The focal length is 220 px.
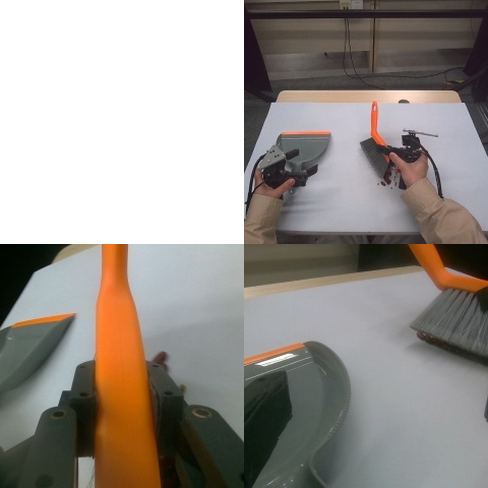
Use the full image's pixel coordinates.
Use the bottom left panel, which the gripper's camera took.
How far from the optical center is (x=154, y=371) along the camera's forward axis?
0.316ft

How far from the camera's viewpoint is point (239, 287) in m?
0.175

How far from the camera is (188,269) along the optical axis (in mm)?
217

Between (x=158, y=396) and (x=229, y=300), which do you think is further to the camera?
(x=229, y=300)

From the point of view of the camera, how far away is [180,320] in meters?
0.190

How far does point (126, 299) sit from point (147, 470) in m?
0.069

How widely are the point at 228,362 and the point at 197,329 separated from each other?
0.124ft

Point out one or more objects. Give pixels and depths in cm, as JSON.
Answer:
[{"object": "orange handle", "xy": [122, 396], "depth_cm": 8.2}]

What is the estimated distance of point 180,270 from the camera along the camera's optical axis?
8.72 inches

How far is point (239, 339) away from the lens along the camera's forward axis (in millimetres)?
154

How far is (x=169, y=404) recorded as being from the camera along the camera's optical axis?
0.076m

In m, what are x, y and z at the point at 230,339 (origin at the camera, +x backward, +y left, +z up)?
(-0.158, -0.073, 0.018)

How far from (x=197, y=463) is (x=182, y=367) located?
108 millimetres

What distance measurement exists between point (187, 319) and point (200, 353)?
0.036m

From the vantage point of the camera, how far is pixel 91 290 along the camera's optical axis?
1.006ft

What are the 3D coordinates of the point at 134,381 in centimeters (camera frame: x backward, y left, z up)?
(-8.6, -0.5, -0.6)

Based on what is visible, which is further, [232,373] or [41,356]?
[41,356]

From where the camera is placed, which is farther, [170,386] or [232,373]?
[232,373]
